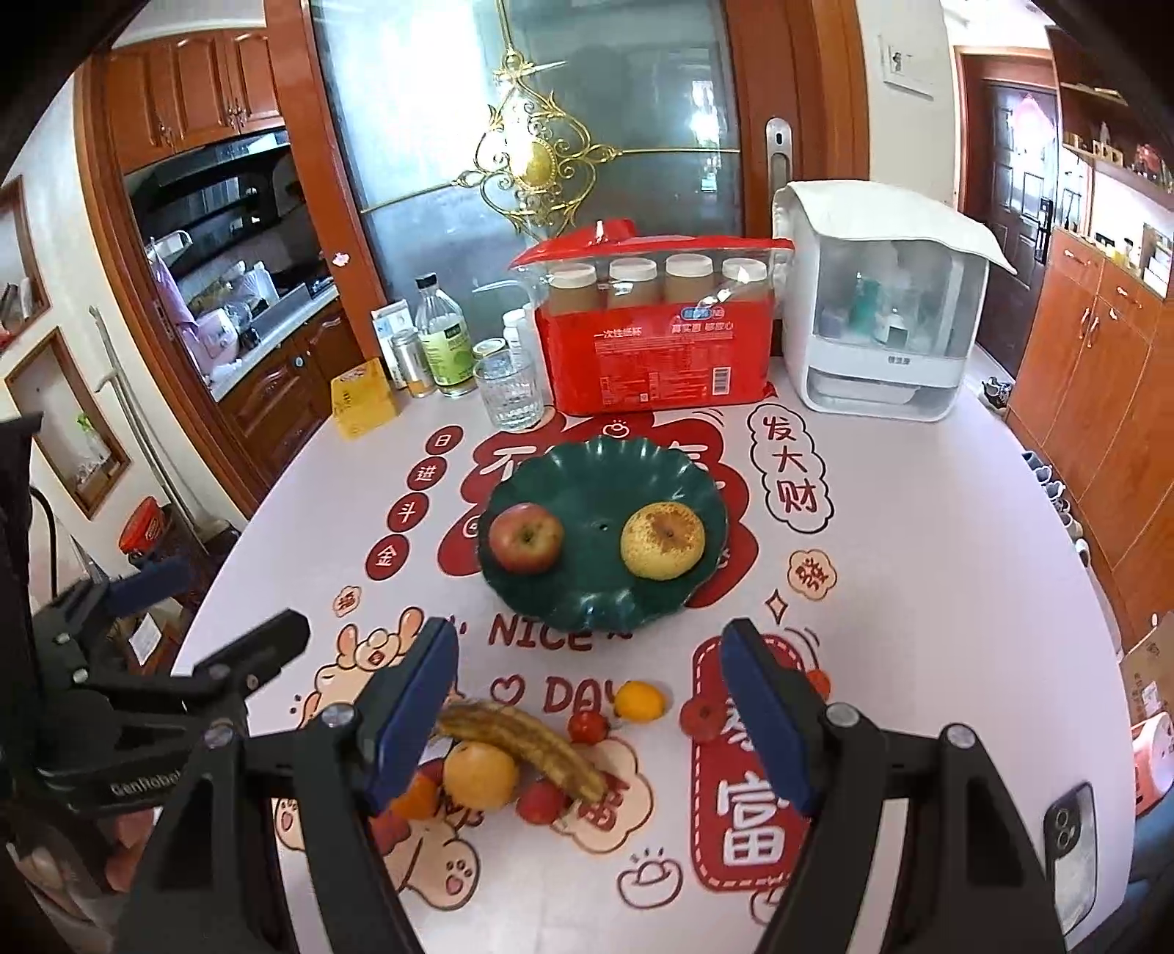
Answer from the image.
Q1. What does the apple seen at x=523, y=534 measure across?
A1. 6.6cm

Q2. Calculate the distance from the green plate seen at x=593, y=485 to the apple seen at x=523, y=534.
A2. 12.3cm

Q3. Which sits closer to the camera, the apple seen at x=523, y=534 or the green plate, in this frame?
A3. the apple

